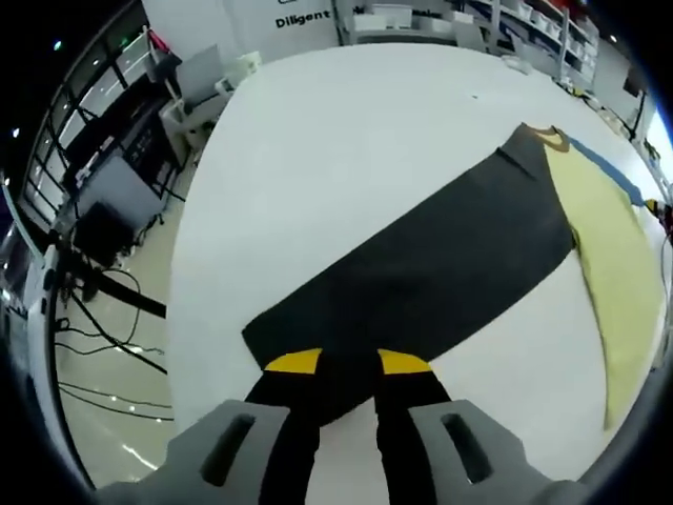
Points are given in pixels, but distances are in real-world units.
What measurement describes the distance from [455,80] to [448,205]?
392 mm

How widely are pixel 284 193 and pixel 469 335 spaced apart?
204 mm

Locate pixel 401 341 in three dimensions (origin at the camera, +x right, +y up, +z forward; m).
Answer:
(0.039, -0.059, 0.134)

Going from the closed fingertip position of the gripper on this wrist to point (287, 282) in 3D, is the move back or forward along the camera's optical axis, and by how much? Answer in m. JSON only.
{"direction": "forward", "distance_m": 0.044}

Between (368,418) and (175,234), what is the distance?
6.062 ft

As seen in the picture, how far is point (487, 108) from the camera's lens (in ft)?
0.855

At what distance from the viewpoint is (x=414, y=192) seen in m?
0.191

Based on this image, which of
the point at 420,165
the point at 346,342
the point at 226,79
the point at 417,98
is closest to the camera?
the point at 346,342

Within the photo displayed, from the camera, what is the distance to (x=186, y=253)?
0.200 meters

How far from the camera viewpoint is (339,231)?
18.2 centimetres

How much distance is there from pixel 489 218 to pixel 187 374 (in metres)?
0.302

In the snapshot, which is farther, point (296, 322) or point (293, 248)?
point (293, 248)

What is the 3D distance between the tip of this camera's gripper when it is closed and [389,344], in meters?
0.037

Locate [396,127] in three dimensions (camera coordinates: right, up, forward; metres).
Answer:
(0.070, 0.155, 0.243)

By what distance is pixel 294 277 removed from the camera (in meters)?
0.169

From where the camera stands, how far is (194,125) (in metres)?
1.254

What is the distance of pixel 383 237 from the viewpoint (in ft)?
0.566

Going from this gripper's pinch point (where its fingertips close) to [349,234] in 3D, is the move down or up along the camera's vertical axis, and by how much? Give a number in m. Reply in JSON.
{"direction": "up", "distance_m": 0.065}

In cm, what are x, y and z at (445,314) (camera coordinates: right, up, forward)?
(7.2, -4.3, 13.8)

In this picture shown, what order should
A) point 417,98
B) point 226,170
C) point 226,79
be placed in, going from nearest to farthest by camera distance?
point 226,170 < point 417,98 < point 226,79

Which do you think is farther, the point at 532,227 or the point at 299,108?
the point at 299,108

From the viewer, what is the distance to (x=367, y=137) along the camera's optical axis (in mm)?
239

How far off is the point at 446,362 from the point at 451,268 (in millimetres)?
69

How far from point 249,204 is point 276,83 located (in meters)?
0.406

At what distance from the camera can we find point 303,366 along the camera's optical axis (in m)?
0.090

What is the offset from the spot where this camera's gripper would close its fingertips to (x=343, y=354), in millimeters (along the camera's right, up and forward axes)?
(4, -17, 13)

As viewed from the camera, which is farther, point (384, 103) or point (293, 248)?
point (384, 103)
